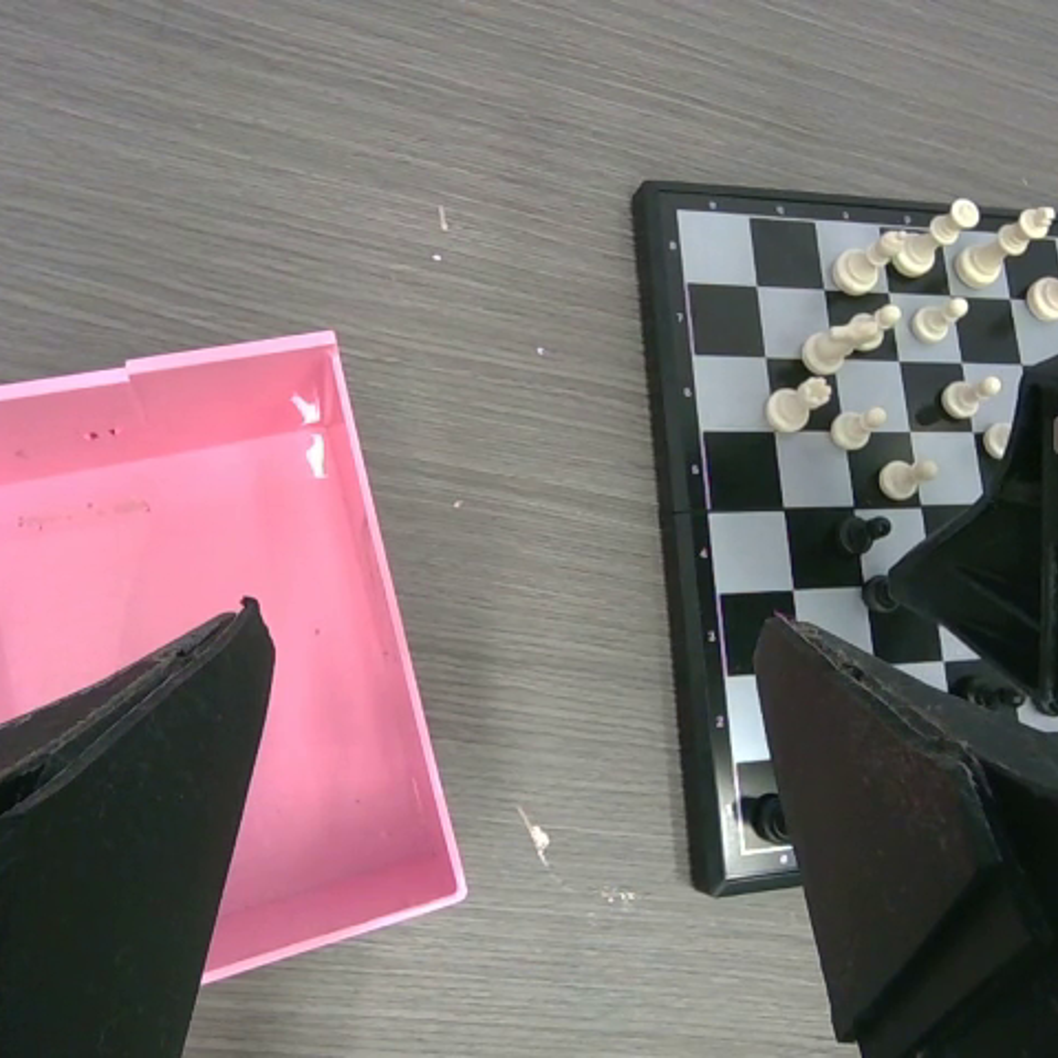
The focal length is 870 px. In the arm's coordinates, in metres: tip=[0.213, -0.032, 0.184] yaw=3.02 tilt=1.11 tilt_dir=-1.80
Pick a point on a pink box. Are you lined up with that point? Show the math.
Pink box: pixel (34, 534)
Going straight down, the gripper lands at: (419, 685)
Offset right in the picture ≈ -0.133 m
Offset up in the picture ≈ 0.049 m
Picture right, in the arm's axes = (cos(yaw), sin(yaw)) = (cos(3.02), sin(3.02)) = (-0.993, 0.121)
Picture up, in the arm's axes = (-sin(yaw), cos(yaw)) = (-0.121, -0.993)
Move = offset right · picture right + offset up · picture up = -0.133 · (-0.993, 0.121) + 0.049 · (-0.121, -0.993) = (0.126, -0.065) m
Target = tip + move = (0.213, -0.032) + (0.126, -0.065) = (0.339, -0.097) m
Distance to move = √(0.126² + (-0.065)²) = 0.142 m
Lined up (within 0.02 m)? 0.142 ≥ 0.02, so no
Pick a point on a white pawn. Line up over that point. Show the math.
White pawn: pixel (787, 408)
Going straight down, the gripper lands at: (419, 685)
Offset right in the picture ≈ 0.141 m
Offset up in the picture ≈ 0.108 m
Picture right, in the arm's axes = (cos(yaw), sin(yaw)) = (cos(3.02), sin(3.02)) = (-0.993, 0.121)
Picture up, in the arm's axes = (-sin(yaw), cos(yaw)) = (-0.121, -0.993)
Move = offset right · picture right + offset up · picture up = 0.141 · (-0.993, 0.121) + 0.108 · (-0.121, -0.993) = (-0.153, -0.090) m
Target = tip + move = (0.213, -0.032) + (-0.153, -0.090) = (0.060, -0.122) m
Distance to move = √((-0.153)² + (-0.090)²) = 0.178 m
Already lined up (within 0.02 m)? 0.178 ≥ 0.02, so no
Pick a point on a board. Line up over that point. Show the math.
Board: pixel (735, 258)
Going straight down, the gripper lands at: (419, 685)
Offset right in the picture ≈ 0.124 m
Offset up in the picture ≈ 0.174 m
Picture right, in the arm's axes = (cos(yaw), sin(yaw)) = (cos(3.02), sin(3.02)) = (-0.993, 0.121)
Picture up, in the arm's axes = (-sin(yaw), cos(yaw)) = (-0.121, -0.993)
Move = offset right · picture right + offset up · picture up = 0.124 · (-0.993, 0.121) + 0.174 · (-0.121, -0.993) = (-0.144, -0.158) m
Target = tip + move = (0.213, -0.032) + (-0.144, -0.158) = (0.069, -0.190) m
Distance to move = √((-0.144)² + (-0.158)²) = 0.214 m
Already lined up (within 0.02 m)? 0.214 ≥ 0.02, so no
